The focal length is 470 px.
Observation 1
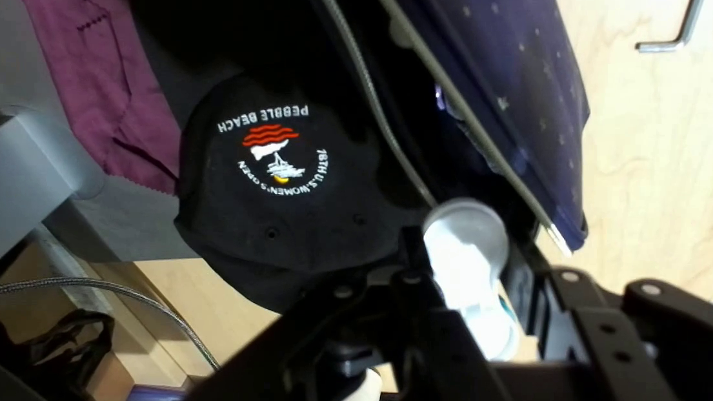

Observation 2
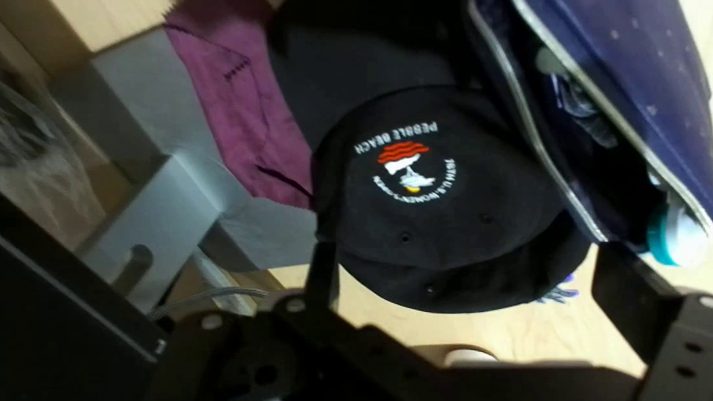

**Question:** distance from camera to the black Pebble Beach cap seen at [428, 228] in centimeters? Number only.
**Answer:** 30.9

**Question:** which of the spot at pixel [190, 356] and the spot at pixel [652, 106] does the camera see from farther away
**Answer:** spot at pixel [652, 106]

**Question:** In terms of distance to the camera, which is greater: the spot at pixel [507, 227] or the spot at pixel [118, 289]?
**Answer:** spot at pixel [118, 289]

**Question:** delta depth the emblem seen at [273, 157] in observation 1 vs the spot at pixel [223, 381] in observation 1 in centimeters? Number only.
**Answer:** 16.8

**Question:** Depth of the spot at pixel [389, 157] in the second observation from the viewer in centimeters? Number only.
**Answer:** 28.2

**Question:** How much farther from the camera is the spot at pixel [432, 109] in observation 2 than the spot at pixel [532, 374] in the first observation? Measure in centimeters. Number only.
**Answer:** 17.1

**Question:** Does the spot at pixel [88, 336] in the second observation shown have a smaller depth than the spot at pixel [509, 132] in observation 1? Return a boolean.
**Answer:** false

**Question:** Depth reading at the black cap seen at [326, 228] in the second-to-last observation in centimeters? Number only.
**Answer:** 28.2

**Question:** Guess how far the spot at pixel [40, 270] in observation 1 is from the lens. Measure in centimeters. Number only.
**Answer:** 44.0

